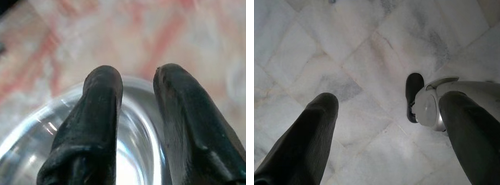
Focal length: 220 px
Question: I'd like the distance from the camera to pixel (115, 35). (Unit: inches)
Answer: ~13.9 in.

Question: What's the depth to pixel (190, 48), in inches?
Answer: ~10.0 in.

Question: Estimate the camera's range to pixel (164, 2). (Unit: inches)
Answer: ~13.4 in.

Question: Is the camera closer to pixel (48, 37) than to pixel (22, 152)?
Answer: Nope.

